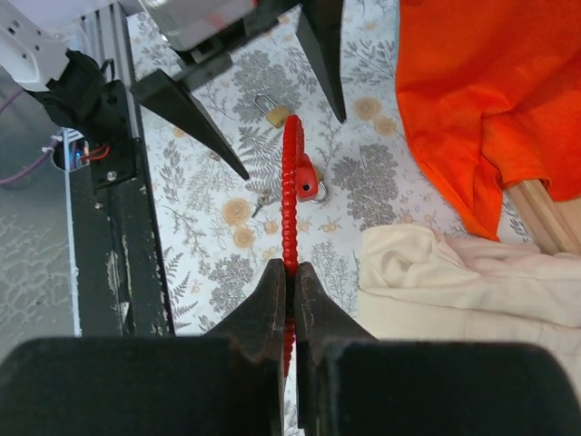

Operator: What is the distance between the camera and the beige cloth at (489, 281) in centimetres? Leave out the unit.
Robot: 37.1
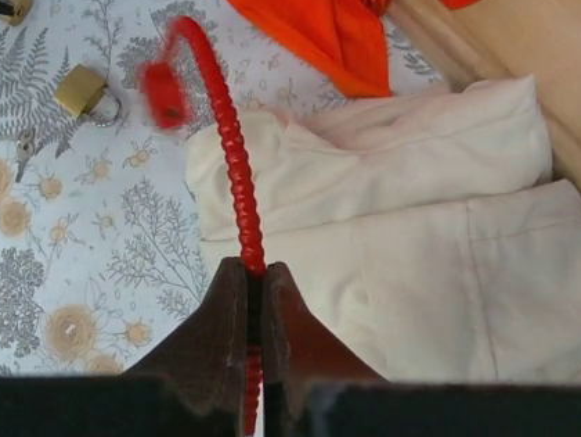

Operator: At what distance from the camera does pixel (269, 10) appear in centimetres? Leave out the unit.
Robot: 45.1
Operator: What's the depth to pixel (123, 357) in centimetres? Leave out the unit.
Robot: 43.9
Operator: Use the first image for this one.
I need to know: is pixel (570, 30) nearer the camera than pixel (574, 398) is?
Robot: No
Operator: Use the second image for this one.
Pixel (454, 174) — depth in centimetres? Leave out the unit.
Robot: 35.7
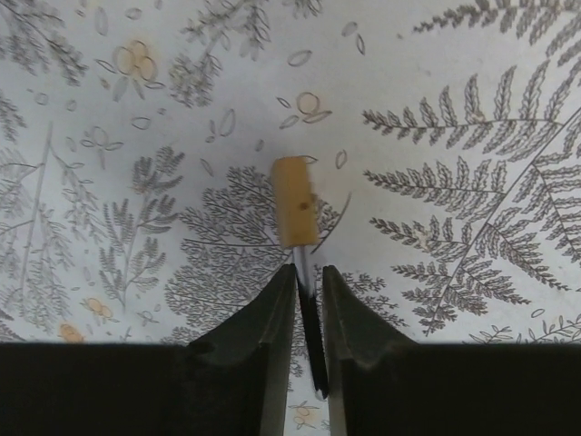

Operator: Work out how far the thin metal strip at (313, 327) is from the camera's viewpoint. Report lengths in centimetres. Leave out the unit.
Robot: 14.5
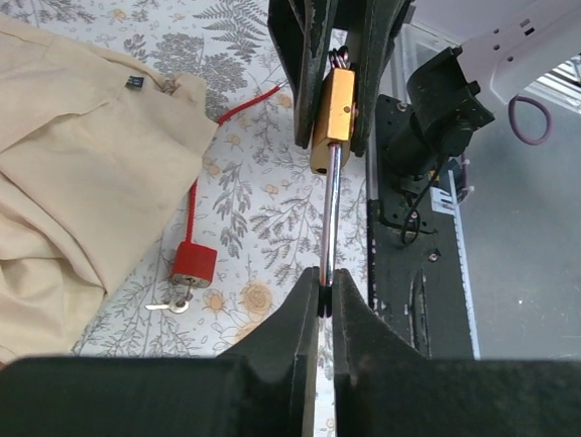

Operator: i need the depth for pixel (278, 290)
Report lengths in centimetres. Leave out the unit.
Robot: 41.2
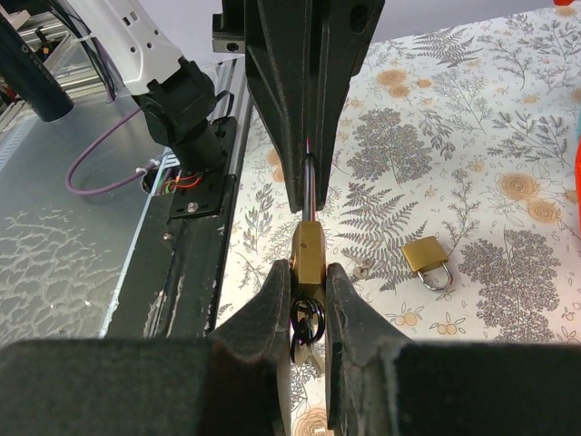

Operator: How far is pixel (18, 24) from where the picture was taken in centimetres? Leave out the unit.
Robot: 118.0
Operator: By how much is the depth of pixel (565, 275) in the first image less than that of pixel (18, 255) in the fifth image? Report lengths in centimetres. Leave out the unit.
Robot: 20.7
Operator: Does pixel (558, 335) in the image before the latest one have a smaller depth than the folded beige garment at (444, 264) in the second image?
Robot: No
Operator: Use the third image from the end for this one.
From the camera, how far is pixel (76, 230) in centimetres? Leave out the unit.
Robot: 20.2
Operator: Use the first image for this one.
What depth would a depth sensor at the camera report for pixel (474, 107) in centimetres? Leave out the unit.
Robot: 46.0
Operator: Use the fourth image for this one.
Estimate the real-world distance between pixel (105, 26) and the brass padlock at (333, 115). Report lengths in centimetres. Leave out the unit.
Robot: 44.4
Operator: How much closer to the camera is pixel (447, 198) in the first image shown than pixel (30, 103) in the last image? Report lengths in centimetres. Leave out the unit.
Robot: 30.7
